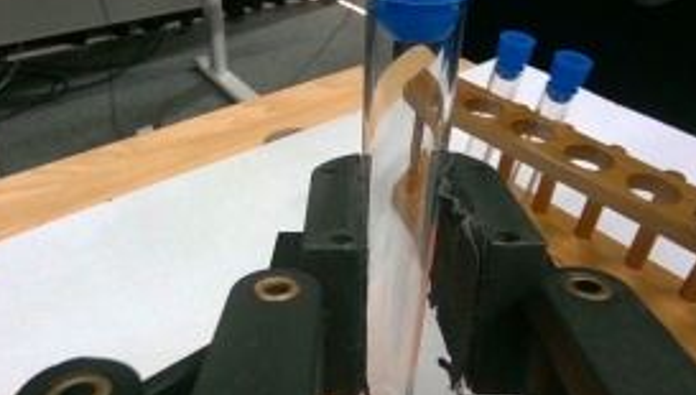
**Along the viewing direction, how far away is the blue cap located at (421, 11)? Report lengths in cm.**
Roughly 6.3cm.

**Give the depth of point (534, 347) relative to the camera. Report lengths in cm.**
Roughly 7.7cm.

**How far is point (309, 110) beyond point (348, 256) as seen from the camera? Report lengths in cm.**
Roughly 41.5cm.

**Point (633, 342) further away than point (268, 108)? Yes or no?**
No.

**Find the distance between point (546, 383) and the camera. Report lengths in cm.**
Roughly 7.4cm.

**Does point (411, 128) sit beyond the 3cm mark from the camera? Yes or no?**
Yes.

